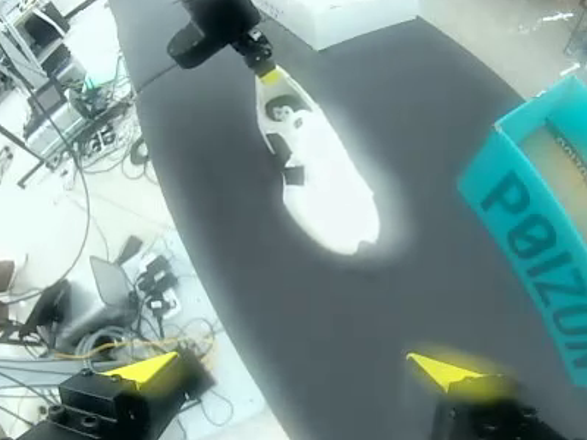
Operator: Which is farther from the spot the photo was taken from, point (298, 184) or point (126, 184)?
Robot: Point (126, 184).
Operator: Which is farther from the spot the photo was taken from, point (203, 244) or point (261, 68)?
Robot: Point (203, 244).
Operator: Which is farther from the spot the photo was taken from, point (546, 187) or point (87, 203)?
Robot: Point (87, 203).
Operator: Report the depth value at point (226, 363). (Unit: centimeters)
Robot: 100.3 cm.
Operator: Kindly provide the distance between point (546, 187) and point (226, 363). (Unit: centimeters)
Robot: 106.2 cm.
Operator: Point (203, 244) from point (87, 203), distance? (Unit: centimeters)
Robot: 149.5 cm.
